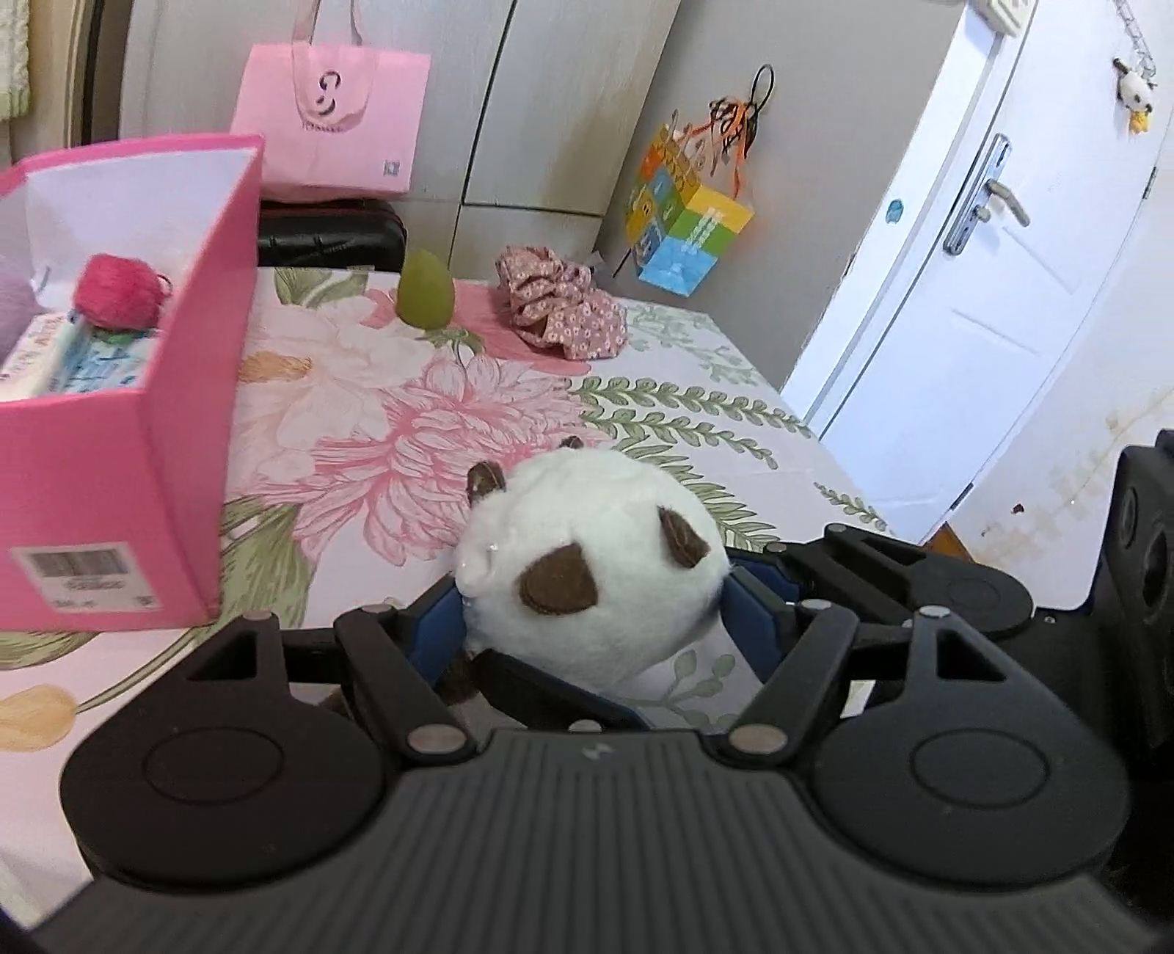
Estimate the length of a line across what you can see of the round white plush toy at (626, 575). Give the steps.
Real size ≈ 7.0 cm
Edges: (458, 542), (719, 593)
Apparent size = √((719 − 458)² + (593 − 542)²) = 266 px
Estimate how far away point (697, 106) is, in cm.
90.6
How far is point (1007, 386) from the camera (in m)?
1.002
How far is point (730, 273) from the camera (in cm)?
86.0
